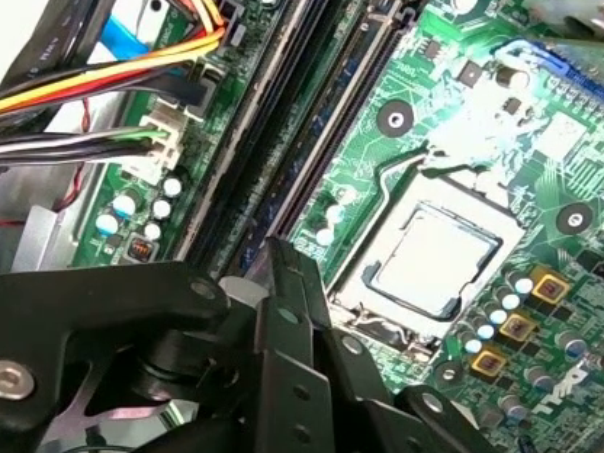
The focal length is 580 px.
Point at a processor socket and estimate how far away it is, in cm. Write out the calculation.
Location: (433, 253)
Edge pixels: (369, 334), (477, 194)
Span in pixels = sqrt((477 - 369)**2 + (334 - 194)**2) = 177 px
Physical span ~ 6.5 cm
Depth = focal length * physical span / span in pixels = 580 * 6.5 / 177 = 21.3 cm
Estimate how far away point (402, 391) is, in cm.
12.5
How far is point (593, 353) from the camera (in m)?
0.228
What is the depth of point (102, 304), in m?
0.098
